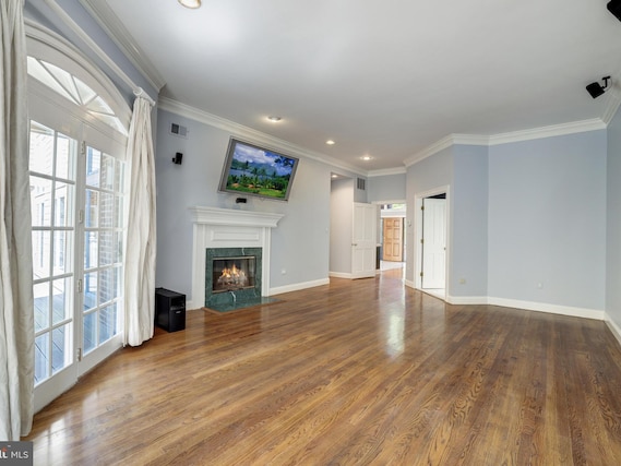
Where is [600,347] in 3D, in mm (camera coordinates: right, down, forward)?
(3238, 1277, 3445)

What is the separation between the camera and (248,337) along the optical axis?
3.51 m

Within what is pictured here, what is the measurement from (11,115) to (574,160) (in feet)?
21.3

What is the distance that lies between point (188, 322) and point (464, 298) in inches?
179

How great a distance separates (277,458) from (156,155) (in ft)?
12.8

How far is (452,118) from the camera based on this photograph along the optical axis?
4629mm

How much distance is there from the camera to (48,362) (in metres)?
2.07

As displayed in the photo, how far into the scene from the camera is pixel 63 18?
207 cm

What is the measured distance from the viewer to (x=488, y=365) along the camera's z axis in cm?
293

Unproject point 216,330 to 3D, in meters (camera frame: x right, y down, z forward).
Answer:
(-1.15, 1.19, 3.72)

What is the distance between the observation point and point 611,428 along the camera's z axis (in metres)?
2.00

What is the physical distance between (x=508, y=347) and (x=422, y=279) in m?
3.24

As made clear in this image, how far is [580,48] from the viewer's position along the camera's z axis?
2.88 m

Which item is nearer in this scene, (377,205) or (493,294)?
(493,294)

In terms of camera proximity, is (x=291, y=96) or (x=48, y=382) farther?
(x=291, y=96)

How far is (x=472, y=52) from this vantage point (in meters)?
2.97

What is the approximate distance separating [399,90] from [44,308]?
4043mm

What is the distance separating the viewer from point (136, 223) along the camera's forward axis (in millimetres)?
3036

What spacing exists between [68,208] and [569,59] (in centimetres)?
471

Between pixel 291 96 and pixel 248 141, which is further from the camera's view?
pixel 248 141

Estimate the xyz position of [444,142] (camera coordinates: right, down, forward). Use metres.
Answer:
(2.46, -1.66, 5.63)

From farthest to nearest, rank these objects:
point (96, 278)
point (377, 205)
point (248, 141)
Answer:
1. point (377, 205)
2. point (248, 141)
3. point (96, 278)

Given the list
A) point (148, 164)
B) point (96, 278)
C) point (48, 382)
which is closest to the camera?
point (48, 382)
